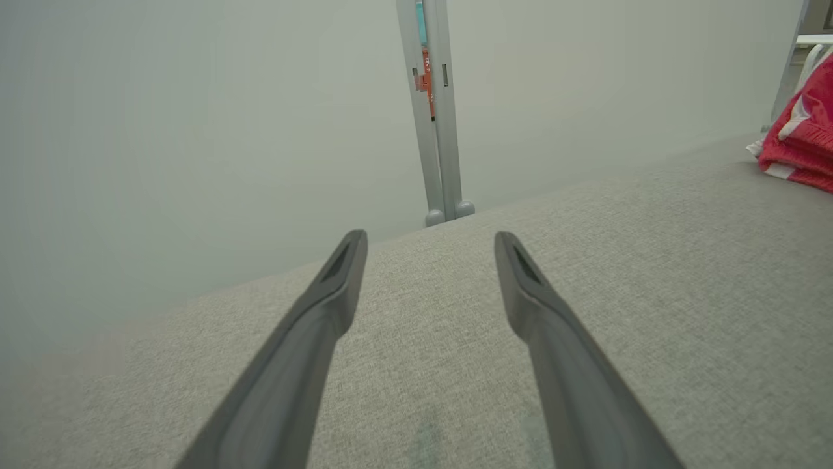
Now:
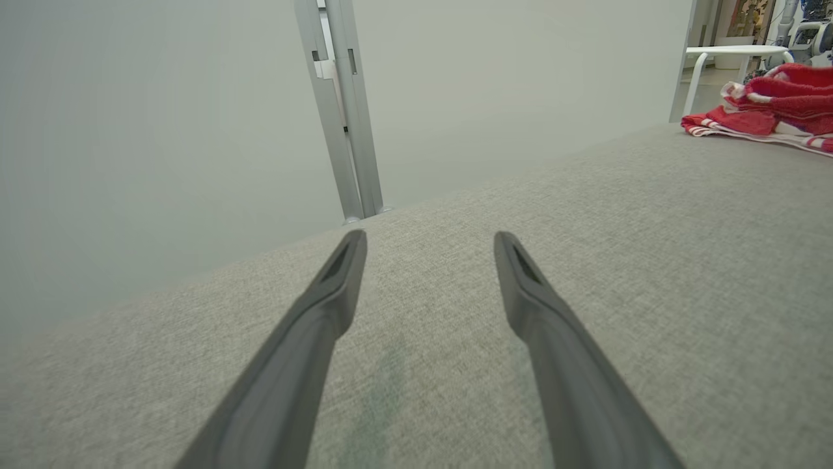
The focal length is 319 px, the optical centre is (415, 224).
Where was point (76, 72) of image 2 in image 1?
[235, 91]
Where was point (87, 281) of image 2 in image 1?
[233, 250]
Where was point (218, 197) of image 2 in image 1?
[330, 189]
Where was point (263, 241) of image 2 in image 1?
[361, 226]
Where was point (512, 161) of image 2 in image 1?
[588, 161]
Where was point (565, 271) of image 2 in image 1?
[623, 278]
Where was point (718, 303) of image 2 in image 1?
[736, 313]
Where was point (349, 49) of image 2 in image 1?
[443, 65]
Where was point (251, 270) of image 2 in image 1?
[387, 256]
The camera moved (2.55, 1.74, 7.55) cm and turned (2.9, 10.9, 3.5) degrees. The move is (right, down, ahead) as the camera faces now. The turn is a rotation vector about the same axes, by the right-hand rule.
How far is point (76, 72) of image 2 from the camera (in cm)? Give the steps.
Same point in image 1: (235, 91)
Lens distortion: too large to triangulate
Depth ~ 33.9 cm
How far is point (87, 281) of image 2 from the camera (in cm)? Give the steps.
Same point in image 1: (233, 250)
Lens distortion: too large to triangulate
Depth ~ 41.3 cm
